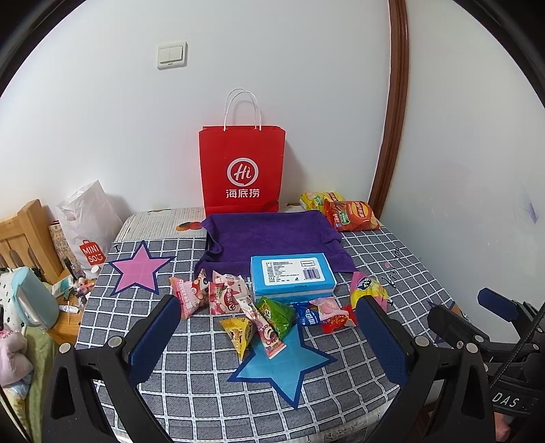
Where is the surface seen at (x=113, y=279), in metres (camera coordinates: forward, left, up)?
(0.389, 0.367, -0.102)

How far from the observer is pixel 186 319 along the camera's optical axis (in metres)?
0.345

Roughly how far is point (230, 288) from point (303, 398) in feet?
0.754

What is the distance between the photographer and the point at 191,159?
601 mm

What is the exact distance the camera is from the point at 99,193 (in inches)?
19.05

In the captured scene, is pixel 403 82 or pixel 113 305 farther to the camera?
pixel 403 82

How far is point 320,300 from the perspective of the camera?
370mm

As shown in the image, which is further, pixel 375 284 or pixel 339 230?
pixel 339 230

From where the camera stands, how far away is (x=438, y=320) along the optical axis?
0.312 ft

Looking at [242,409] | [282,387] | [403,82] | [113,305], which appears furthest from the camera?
[403,82]

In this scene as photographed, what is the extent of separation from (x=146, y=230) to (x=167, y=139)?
0.288 meters

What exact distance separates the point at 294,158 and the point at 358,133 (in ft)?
0.913

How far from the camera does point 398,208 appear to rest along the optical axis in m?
0.733

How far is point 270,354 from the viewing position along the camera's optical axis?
0.998 feet

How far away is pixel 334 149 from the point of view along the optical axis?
0.691 meters

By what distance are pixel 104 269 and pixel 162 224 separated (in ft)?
0.778

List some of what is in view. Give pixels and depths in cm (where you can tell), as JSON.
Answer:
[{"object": "blue box", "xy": [291, 273], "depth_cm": 38.8}, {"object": "bench", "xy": [375, 357]}]

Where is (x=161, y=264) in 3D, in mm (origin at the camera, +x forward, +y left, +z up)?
(452, 256, -65)
